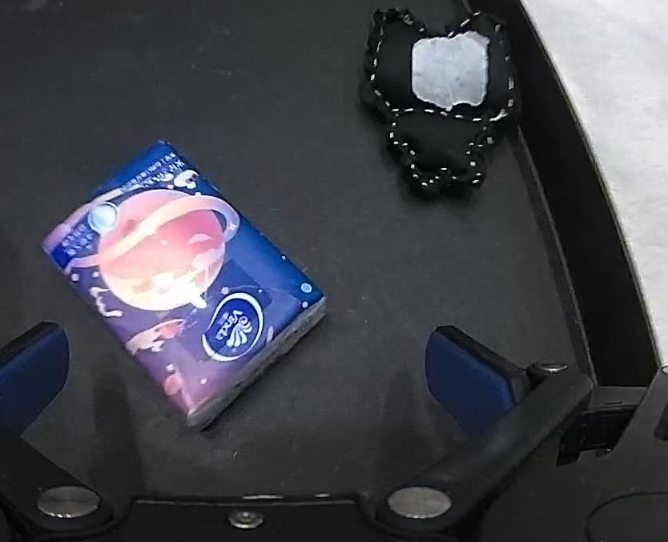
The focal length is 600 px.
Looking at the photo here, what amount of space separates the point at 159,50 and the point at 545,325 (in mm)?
173

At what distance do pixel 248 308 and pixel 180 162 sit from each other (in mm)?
51

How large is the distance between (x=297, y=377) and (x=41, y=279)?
8.9 cm

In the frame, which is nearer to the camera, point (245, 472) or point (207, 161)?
point (245, 472)

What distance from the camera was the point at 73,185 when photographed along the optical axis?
0.193 metres

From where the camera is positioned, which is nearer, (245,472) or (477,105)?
(245,472)

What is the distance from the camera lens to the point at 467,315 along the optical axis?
0.183 metres

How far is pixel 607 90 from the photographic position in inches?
8.42

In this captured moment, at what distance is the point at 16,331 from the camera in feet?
0.569

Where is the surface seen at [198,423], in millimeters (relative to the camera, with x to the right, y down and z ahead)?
(-35, 41, 153)

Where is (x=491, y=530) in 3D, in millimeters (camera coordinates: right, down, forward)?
(17, 27, 57)

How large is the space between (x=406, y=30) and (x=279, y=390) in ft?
0.423

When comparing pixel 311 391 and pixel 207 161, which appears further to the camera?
pixel 207 161

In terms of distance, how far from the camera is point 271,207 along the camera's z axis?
0.193 meters

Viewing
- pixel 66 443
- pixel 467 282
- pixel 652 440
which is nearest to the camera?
pixel 652 440

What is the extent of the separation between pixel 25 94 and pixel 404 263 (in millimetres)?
159

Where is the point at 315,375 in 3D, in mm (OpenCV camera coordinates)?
(-5, 31, 174)

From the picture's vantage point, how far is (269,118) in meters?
0.205

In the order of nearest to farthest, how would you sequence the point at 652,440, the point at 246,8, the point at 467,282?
the point at 652,440 → the point at 467,282 → the point at 246,8

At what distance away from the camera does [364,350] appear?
178mm

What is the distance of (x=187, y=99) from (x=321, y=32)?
2.32 inches

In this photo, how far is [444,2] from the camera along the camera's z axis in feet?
0.746

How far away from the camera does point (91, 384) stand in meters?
0.170
